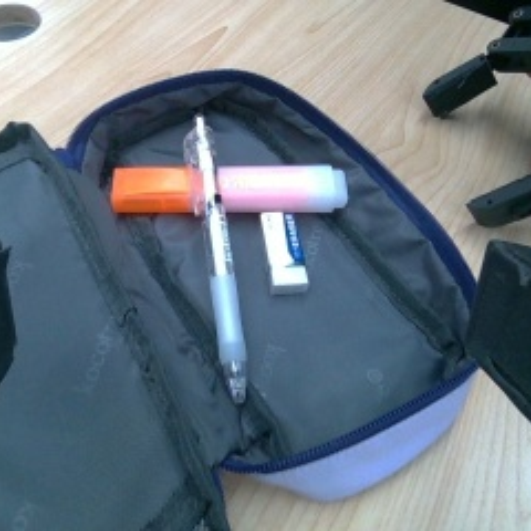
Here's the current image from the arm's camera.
(1) From the camera's view, would pushing the eraser on its right side make it slide toward the orange cap at (153, 191)? Return JSON.
Solution: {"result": "yes"}
(2) If someone named the wrong side of the eraser for the orange cap at (153, 191) from the camera's view, which side would the error say: left or right? Return JSON.
Solution: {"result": "right"}
